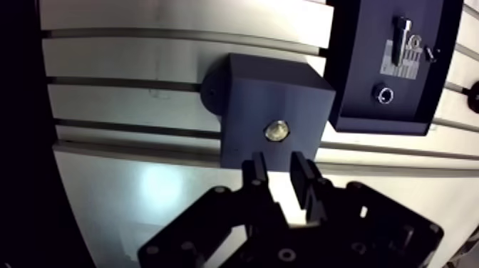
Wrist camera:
Listing the bolt at [276, 131] and the slim screw at [402, 32] by position from left to right, someone accidentally reversed the order. Which ended up last, the bolt at [276, 131] or the slim screw at [402, 32]?
=> the bolt
If we cropped this photo down to only its right half, would the slim screw at [402, 32] still be in it?
=> yes
